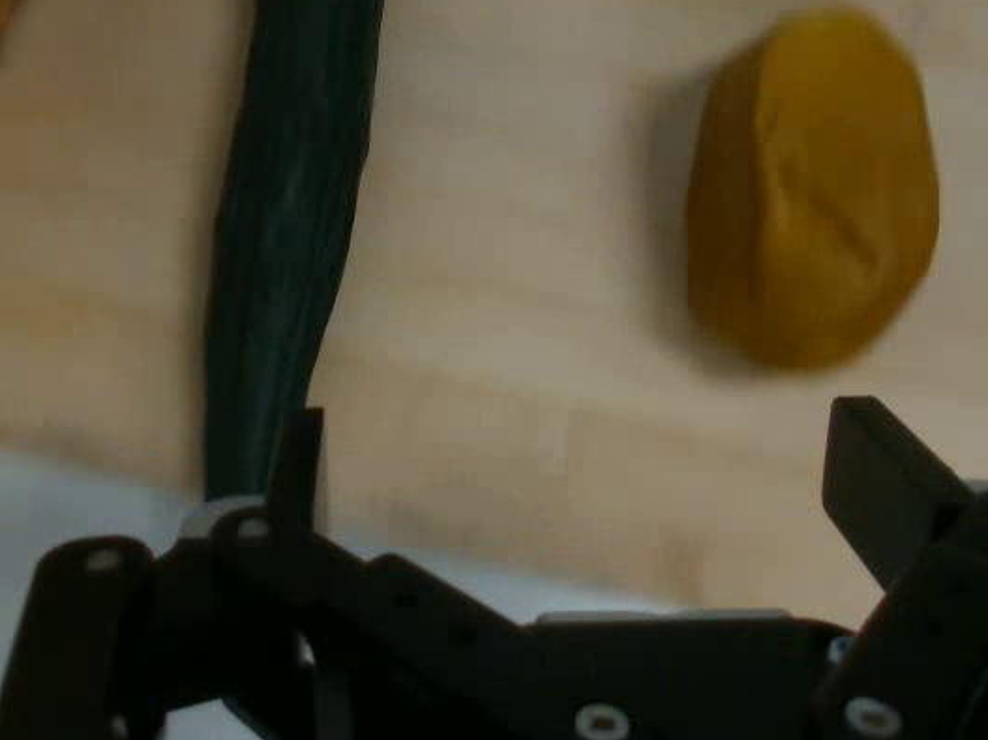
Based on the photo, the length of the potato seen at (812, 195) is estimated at 0.09 metres.
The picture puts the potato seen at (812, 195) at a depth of 0.28 metres.
